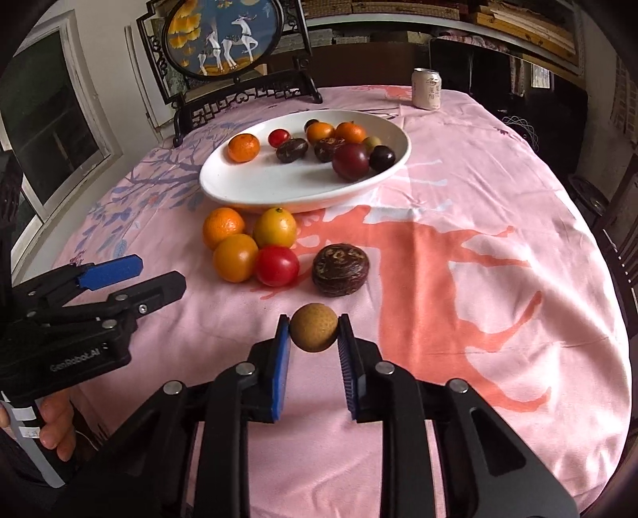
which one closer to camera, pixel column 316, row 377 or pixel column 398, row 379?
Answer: Pixel column 398, row 379
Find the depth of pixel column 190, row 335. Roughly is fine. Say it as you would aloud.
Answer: Six inches
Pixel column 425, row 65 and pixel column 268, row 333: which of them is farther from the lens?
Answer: Pixel column 425, row 65
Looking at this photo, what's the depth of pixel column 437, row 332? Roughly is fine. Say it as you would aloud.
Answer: Five inches
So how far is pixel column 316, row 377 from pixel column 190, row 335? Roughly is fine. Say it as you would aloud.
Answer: Four inches
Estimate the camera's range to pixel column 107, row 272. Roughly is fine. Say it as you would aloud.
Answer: Six inches
